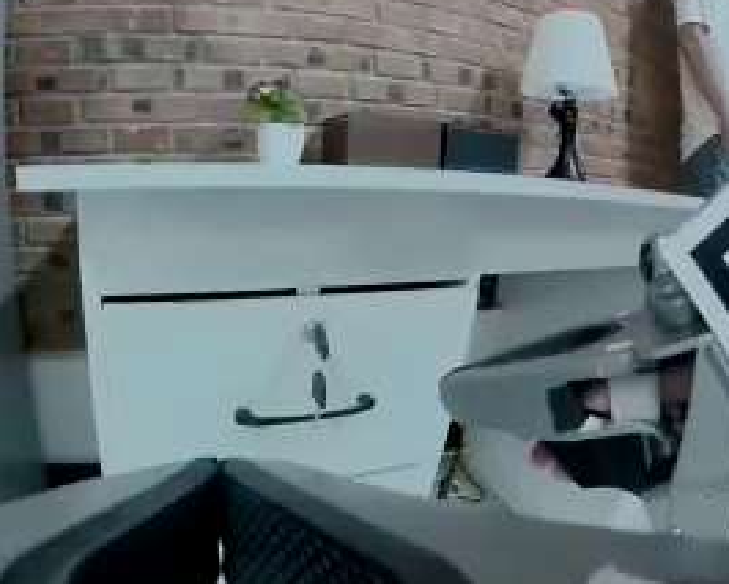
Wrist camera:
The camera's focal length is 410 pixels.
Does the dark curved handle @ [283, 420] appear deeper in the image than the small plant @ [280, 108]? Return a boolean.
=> false
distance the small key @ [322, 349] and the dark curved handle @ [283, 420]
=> about 2.6 in
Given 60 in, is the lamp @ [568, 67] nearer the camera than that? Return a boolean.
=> true
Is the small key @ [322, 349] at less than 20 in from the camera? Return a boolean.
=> true
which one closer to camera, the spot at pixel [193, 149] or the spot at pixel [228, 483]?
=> the spot at pixel [228, 483]
